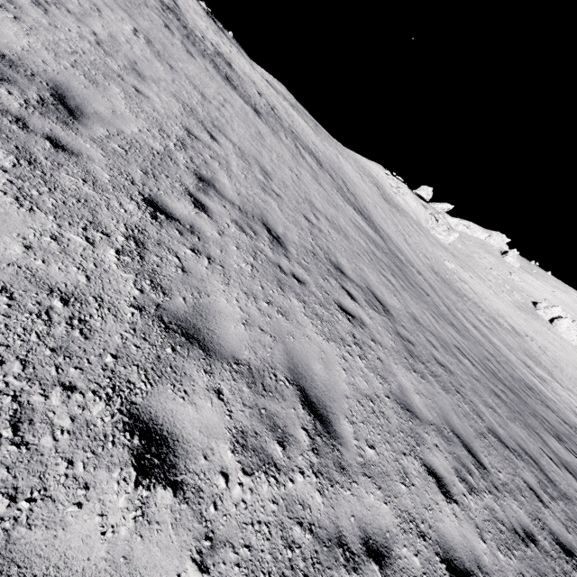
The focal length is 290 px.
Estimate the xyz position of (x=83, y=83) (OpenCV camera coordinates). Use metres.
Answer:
(-3.75, -3.75, 5.27)

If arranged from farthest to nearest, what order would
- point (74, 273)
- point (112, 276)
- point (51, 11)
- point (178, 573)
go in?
1. point (51, 11)
2. point (112, 276)
3. point (74, 273)
4. point (178, 573)

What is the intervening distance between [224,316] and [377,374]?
10.3 feet

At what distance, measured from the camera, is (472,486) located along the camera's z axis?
470 cm

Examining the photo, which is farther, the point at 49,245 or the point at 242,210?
the point at 242,210

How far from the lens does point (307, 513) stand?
253 centimetres

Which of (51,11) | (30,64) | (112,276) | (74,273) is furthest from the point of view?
(51,11)

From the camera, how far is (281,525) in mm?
2316

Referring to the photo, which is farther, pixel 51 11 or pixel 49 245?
pixel 51 11

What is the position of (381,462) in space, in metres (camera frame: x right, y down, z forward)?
(1.17, 2.20, 3.63)

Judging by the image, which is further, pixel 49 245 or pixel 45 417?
pixel 49 245

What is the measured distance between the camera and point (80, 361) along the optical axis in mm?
2174

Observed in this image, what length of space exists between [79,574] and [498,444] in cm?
840

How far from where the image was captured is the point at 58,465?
171cm

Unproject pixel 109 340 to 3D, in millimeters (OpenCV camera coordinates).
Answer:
(-1505, 436, 2426)

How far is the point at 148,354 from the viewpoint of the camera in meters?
2.56

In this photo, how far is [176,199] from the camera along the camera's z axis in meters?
4.74

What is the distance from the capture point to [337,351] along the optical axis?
4.86m

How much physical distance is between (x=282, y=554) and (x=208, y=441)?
984mm

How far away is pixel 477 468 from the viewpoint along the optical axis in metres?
5.25

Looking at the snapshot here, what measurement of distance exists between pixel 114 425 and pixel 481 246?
244 feet

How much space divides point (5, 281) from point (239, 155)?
305 inches

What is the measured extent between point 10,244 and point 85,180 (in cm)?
153
